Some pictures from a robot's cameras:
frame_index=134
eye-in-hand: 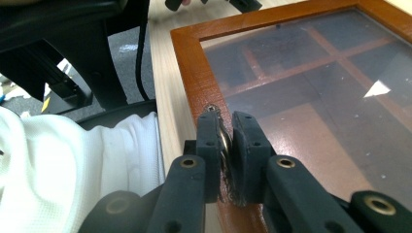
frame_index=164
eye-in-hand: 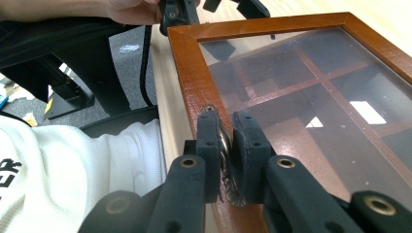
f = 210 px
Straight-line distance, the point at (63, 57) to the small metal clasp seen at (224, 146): 39.8 centimeters.
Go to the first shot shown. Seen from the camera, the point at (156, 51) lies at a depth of 32.2 centimeters.
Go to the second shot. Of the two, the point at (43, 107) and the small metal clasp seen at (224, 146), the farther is the point at (43, 107).
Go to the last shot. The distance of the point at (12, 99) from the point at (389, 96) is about 208.1 centimeters.
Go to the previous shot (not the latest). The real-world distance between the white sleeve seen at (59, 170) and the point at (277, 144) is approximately 24.9 centimeters.
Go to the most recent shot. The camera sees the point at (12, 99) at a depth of 154.0 centimeters.
